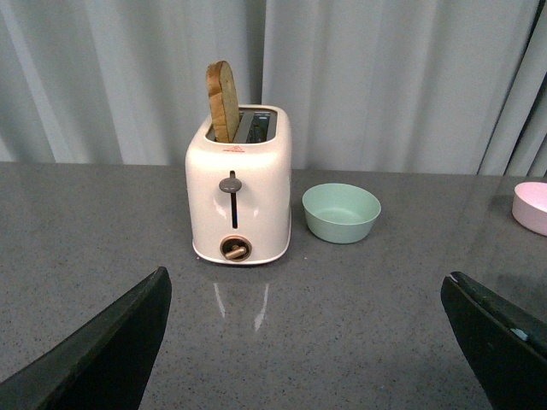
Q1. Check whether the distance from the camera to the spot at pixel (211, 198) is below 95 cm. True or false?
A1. True

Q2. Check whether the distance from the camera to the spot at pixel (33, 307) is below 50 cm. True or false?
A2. True

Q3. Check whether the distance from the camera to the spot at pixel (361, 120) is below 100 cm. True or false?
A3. True

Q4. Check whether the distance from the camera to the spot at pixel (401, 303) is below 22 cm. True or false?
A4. False

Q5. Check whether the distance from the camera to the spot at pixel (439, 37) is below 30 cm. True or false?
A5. False

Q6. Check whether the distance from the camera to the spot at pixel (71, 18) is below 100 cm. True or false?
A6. True

